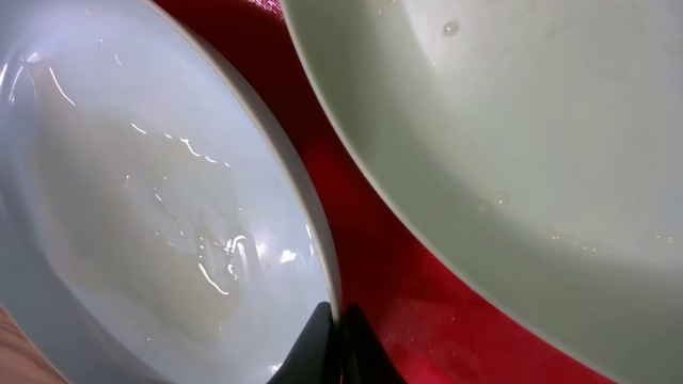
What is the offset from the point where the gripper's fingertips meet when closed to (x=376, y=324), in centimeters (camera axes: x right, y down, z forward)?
(1.3, 0.9, 1.8)

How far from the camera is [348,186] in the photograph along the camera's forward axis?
3.90 inches

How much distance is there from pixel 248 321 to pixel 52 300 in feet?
0.341

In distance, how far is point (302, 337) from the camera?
71mm

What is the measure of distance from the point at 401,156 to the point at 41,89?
134mm

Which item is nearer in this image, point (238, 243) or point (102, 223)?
point (238, 243)

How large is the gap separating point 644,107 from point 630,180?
1.4cm

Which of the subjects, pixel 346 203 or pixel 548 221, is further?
pixel 346 203

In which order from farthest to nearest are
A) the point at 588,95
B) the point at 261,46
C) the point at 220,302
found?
the point at 220,302 → the point at 261,46 → the point at 588,95

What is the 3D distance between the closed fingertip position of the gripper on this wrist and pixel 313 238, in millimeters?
23

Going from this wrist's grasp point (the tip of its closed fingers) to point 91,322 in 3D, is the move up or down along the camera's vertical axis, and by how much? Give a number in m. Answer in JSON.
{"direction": "down", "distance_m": 0.025}

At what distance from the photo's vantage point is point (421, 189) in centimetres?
8.2

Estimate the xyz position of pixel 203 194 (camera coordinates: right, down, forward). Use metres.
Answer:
(-0.043, 0.001, 0.110)

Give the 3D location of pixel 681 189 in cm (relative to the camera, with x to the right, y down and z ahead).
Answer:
(6.4, 0.0, 6.4)

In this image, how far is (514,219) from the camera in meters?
0.079

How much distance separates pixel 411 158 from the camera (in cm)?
8.2

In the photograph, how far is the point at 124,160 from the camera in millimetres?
122

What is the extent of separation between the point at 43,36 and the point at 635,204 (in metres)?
0.170

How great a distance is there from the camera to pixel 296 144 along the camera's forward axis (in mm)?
100

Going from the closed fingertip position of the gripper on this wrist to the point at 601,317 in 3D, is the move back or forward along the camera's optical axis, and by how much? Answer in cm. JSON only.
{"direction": "back", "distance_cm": 2.0}

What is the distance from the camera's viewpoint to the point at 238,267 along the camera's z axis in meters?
0.115

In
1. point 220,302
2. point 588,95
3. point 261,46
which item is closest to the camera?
point 588,95

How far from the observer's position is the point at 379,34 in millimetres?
78

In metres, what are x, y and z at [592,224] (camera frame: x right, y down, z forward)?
(0.054, 0.007, 0.072)

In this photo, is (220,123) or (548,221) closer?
(548,221)

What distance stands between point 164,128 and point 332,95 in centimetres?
5.8
